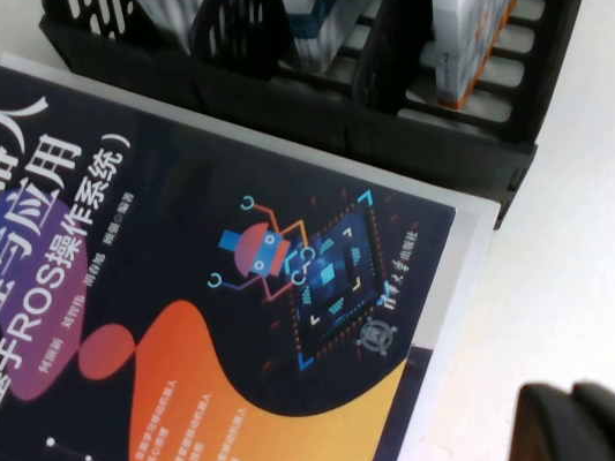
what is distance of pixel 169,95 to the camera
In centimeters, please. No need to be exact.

38 cm

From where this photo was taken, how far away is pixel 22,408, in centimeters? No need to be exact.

29 cm

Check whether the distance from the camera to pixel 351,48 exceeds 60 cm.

no

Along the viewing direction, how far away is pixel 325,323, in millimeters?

295 mm

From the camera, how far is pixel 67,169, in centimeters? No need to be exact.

33 cm

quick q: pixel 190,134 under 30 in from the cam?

yes

